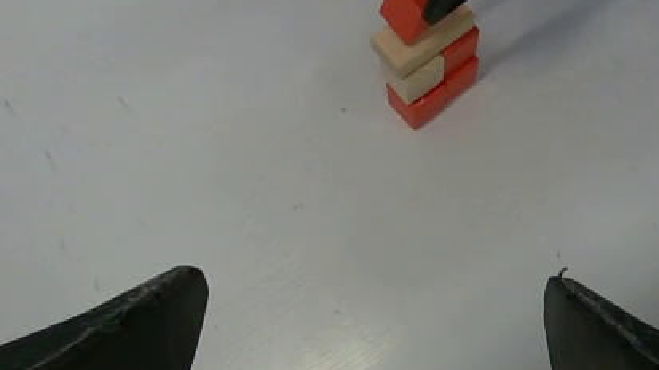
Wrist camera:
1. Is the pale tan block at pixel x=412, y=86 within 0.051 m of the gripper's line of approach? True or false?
false
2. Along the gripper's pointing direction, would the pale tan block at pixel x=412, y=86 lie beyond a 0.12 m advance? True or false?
true
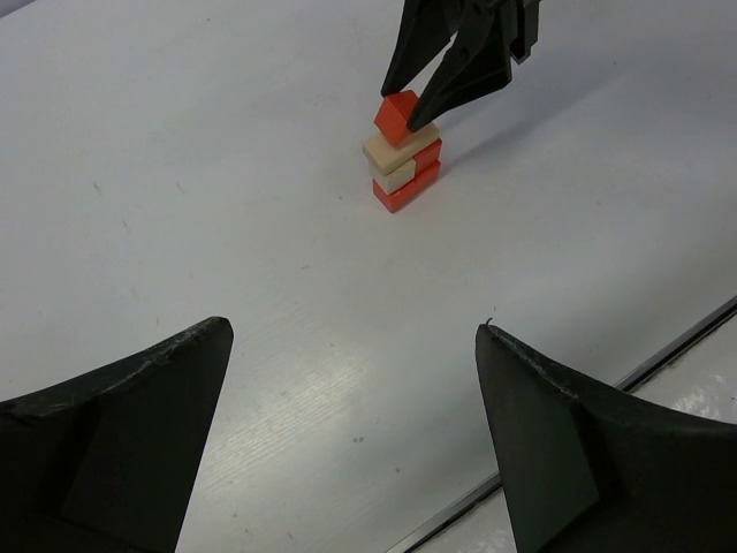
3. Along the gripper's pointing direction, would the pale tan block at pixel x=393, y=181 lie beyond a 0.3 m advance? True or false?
false
